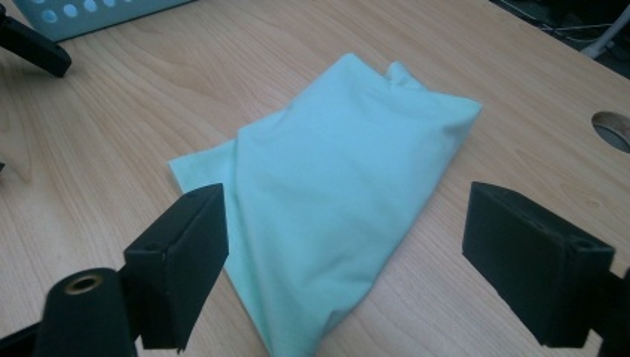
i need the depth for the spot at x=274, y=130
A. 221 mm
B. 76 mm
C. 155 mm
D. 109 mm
A

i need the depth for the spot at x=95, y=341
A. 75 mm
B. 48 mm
B

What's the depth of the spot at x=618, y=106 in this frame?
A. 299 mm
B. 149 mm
A

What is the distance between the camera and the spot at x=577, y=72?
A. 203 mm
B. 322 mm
B

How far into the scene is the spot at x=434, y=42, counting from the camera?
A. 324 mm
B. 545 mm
A

